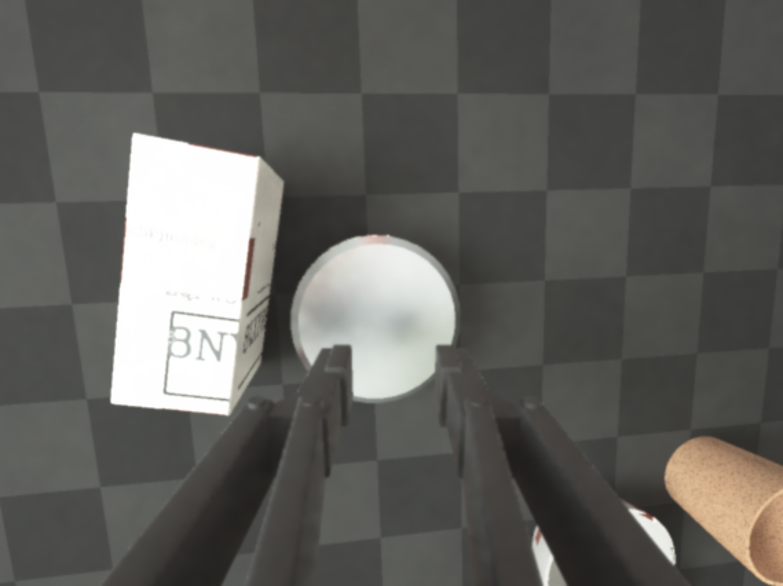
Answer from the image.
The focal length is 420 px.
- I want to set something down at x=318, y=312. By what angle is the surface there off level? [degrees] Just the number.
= 0
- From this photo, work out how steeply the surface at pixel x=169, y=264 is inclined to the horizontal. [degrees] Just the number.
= 0
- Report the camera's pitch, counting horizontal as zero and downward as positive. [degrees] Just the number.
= 80
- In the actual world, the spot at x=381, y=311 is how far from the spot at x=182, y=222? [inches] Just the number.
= 4
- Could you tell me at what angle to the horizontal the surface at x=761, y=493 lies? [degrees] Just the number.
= 87
